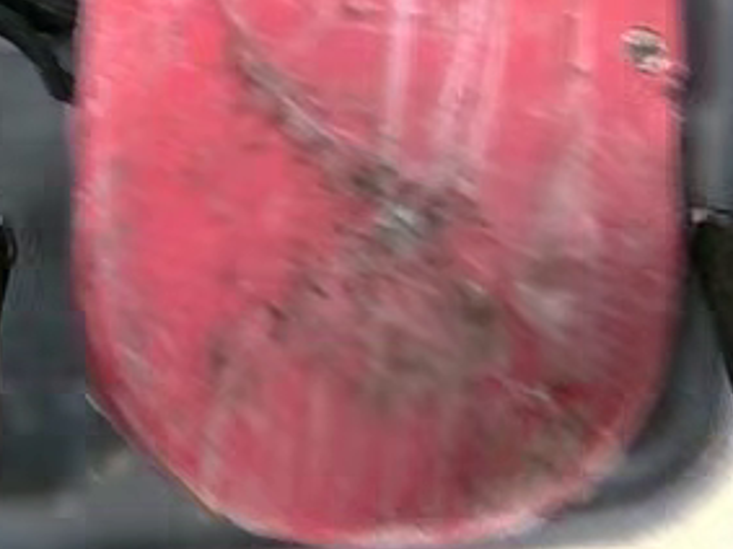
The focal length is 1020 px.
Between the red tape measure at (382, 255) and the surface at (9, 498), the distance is 4.4 centimeters.
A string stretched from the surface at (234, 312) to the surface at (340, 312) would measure 0.9 centimeters.
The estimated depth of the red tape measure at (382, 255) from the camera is 8.8 centimeters.
